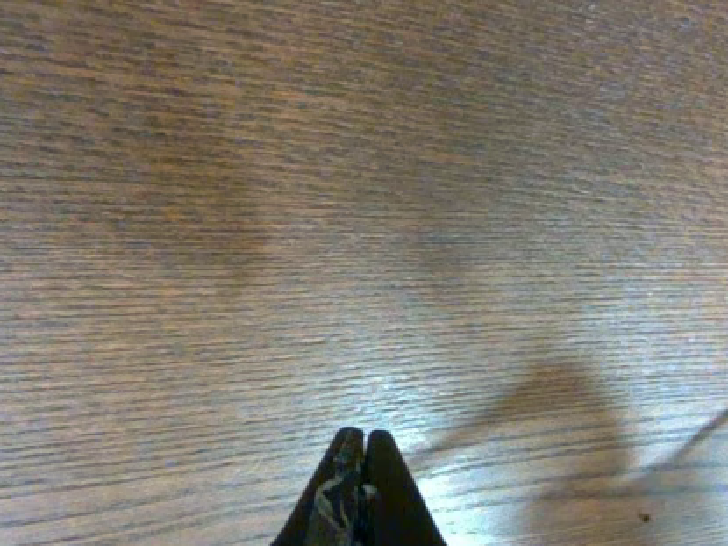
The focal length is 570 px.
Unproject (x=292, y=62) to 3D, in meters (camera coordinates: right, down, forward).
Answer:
(-0.013, -0.037, 0.101)

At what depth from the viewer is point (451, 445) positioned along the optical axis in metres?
0.15

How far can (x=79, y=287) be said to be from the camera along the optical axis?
105mm

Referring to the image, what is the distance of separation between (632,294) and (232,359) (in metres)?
0.10

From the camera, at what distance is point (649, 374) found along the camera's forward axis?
0.528 ft

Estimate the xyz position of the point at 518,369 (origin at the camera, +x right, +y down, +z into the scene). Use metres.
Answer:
(0.039, 0.025, 0.145)

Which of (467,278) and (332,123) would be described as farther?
(467,278)

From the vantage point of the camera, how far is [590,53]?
0.12 meters

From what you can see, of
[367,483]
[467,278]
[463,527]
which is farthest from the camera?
[463,527]

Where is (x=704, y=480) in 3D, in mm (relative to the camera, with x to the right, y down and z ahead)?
(115, 70, 190)

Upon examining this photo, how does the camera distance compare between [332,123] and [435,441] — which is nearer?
[332,123]

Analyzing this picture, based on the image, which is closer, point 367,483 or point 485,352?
point 367,483

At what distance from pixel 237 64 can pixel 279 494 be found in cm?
9.7

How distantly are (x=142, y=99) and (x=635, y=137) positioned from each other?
0.10 meters

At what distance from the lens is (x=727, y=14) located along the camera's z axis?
12.3 cm

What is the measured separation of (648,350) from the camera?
157 millimetres

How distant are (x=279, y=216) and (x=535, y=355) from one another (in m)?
0.08

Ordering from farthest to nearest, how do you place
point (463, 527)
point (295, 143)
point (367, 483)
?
1. point (463, 527)
2. point (295, 143)
3. point (367, 483)

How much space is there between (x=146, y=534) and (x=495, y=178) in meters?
0.11

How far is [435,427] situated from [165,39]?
105 mm

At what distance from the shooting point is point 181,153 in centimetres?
10.1

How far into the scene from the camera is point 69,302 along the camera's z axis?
10.5 centimetres

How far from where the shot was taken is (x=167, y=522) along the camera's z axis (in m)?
0.13
